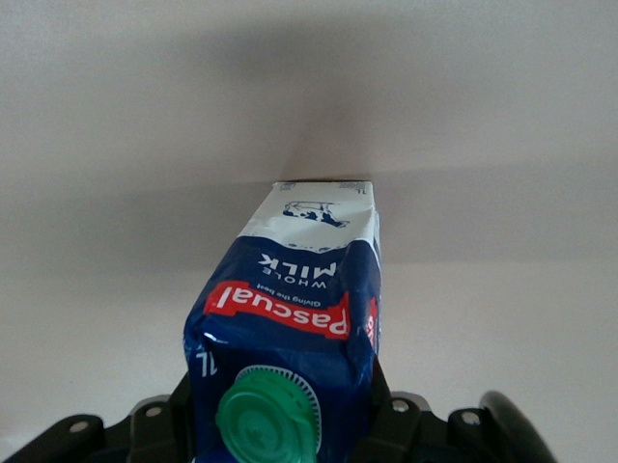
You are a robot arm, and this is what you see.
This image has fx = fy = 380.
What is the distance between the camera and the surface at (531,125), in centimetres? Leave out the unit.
23.9

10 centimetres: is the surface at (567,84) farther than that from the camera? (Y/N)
Y

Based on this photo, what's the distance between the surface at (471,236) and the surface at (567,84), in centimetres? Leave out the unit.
11.6

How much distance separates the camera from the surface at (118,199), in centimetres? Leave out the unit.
31.1

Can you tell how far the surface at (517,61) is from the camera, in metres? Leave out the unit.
0.221

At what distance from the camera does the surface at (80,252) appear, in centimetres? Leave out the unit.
34.8

